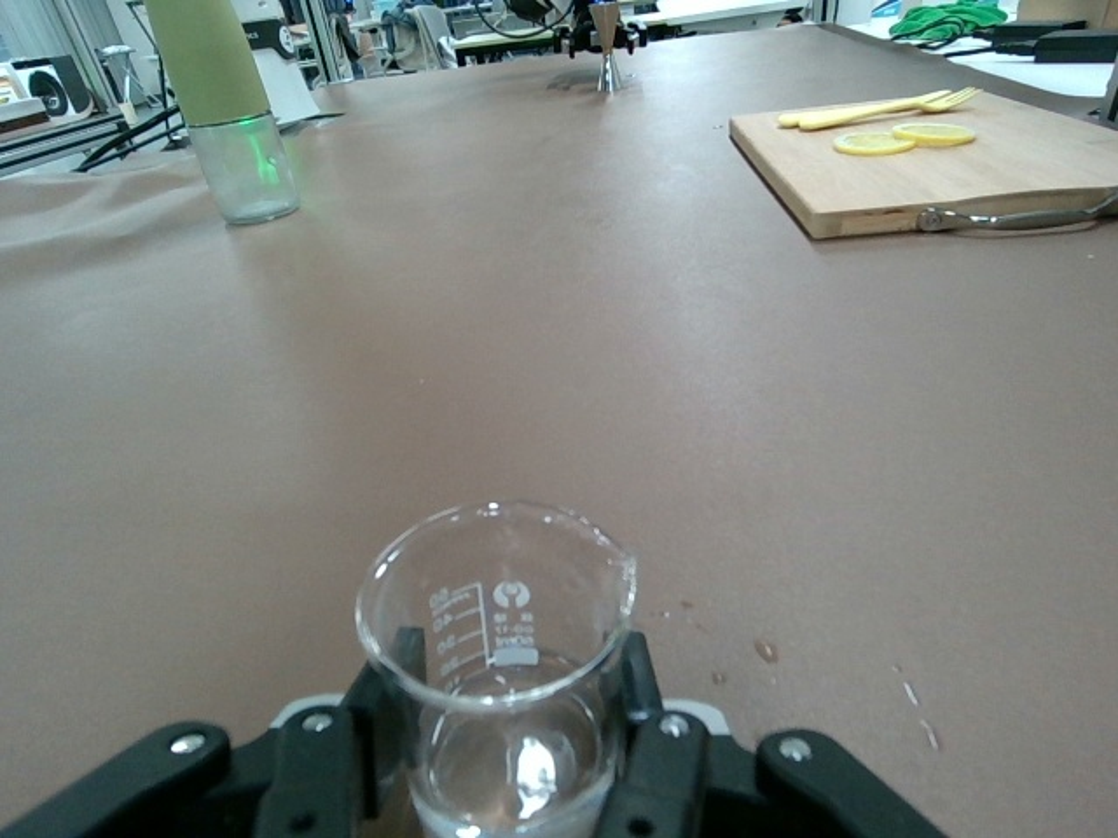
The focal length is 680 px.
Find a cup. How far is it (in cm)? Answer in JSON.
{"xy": [495, 610], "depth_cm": 15.8}
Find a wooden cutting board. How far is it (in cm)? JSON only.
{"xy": [1035, 157], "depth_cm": 43.8}
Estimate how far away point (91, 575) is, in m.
0.223
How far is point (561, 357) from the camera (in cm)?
31.5
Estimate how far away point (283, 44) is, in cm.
103.0
